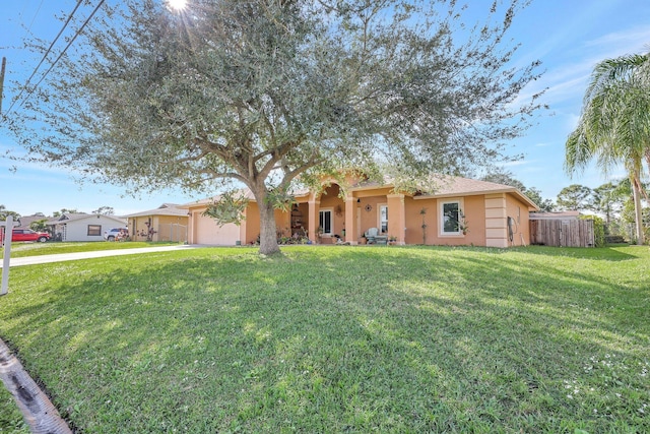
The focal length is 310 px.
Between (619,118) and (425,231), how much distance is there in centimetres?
965

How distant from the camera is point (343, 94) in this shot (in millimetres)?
6633

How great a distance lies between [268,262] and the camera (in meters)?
9.11

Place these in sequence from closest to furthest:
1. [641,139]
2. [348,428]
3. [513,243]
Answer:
1. [348,428]
2. [641,139]
3. [513,243]

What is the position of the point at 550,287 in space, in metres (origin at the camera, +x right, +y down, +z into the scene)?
(4.62, 1.43, 6.34)

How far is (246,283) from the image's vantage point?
6.80 meters

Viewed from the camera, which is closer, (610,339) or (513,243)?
(610,339)

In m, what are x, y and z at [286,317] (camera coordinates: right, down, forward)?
(-0.58, 1.52, 4.70)

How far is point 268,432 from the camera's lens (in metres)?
2.62

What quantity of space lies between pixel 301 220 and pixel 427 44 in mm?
16091

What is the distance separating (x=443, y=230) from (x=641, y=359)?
13.1 m

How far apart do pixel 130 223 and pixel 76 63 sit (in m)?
32.1

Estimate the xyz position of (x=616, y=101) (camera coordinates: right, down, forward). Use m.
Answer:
(7.23, -2.87, 7.68)

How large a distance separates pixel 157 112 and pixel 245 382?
652cm

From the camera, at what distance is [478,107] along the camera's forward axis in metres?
7.73

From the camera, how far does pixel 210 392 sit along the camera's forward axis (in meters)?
3.18

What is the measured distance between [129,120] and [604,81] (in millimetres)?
12215

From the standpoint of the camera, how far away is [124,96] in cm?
712

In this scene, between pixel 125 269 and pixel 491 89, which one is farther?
pixel 125 269

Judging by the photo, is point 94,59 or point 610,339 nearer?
point 610,339

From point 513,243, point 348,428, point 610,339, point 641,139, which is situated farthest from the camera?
point 513,243

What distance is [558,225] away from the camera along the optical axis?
61.9 ft

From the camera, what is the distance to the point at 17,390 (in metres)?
3.79
